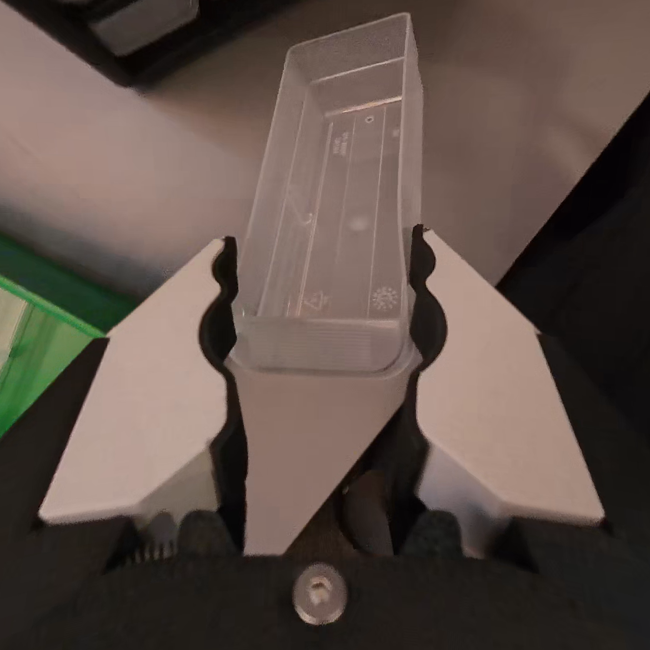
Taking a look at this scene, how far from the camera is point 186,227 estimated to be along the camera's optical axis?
0.947ft

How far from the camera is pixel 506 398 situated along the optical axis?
7.9 centimetres

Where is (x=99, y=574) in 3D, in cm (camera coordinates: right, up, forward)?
(-2.7, -3.0, 5.7)

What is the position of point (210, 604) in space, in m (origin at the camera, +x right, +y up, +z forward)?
(-0.012, -0.030, 0.051)

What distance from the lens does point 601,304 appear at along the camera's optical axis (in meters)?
0.289

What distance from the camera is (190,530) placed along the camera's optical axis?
0.199 ft

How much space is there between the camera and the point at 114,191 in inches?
11.25

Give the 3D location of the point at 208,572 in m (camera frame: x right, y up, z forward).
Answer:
(-0.013, -0.028, 0.054)

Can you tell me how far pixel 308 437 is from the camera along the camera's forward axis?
31.0 cm

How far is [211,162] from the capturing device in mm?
281

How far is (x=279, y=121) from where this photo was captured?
180mm

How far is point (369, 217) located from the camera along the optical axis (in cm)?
16.5
